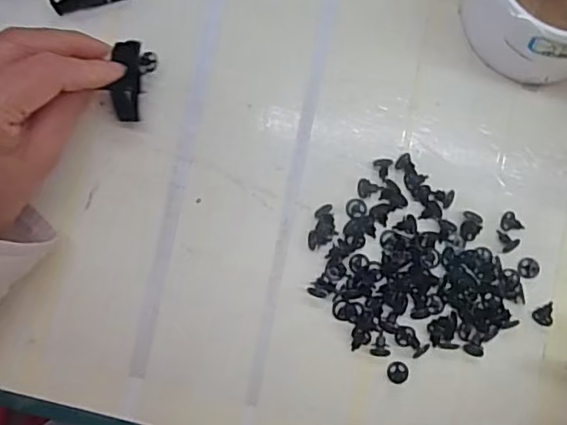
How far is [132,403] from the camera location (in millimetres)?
318

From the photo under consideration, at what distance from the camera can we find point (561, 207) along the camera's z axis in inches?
11.35

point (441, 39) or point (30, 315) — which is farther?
point (30, 315)

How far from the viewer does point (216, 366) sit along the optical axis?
0.32m

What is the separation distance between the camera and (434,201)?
0.30 metres

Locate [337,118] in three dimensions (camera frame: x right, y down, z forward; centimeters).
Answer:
(3.0, -5.1, 30.6)

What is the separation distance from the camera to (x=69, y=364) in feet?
1.06

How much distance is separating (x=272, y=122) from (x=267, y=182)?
0.108 ft

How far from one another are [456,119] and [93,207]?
202mm

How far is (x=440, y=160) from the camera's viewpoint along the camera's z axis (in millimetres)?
297

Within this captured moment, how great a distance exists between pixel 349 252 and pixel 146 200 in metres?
0.11

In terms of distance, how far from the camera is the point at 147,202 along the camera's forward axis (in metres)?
0.32

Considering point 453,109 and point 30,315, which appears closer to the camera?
point 453,109

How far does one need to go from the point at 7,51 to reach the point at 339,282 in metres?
0.19

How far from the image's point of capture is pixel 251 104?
31.5 cm

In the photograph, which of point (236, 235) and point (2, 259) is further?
point (236, 235)

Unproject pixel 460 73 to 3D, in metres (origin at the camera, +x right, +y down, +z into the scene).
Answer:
(0.097, -0.076, 0.297)

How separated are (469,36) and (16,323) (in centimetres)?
28.7

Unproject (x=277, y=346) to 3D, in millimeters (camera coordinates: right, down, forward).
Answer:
(-1, 70, 311)

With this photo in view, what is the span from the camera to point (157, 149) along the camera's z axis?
1.048ft
